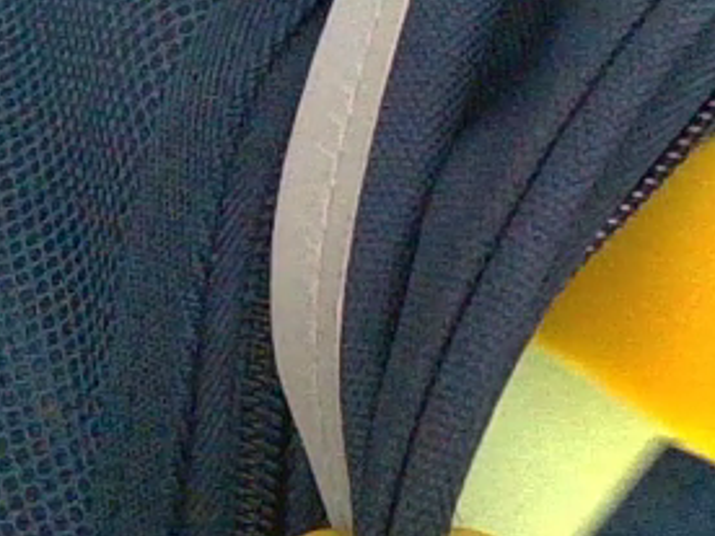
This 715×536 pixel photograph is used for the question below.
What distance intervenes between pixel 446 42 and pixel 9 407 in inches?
3.04

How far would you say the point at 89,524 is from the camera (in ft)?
0.42

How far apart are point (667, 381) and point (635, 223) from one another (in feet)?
0.05

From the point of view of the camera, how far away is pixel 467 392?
0.08 meters

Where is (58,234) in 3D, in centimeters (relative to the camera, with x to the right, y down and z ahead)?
(-4.0, -0.5, 13.8)

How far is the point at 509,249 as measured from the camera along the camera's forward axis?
0.08 m

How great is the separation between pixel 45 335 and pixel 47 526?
24mm

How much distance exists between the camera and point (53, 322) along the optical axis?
0.14 m

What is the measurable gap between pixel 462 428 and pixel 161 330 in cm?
5.3

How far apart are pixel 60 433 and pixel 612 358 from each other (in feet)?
0.23

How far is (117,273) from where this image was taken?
5.25 inches

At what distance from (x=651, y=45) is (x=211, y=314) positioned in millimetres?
59

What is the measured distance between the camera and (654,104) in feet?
0.27

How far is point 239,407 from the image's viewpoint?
4.46 inches

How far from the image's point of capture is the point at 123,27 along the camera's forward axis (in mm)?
139

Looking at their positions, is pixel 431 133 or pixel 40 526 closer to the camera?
pixel 431 133

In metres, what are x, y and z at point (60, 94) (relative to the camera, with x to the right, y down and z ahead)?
(-0.041, -0.024, 0.142)

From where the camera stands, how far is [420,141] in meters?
0.09

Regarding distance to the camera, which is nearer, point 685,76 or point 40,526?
point 685,76

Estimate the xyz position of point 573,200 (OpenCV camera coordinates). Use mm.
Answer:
(17, -5, 80)

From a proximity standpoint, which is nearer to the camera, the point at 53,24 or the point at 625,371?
the point at 625,371
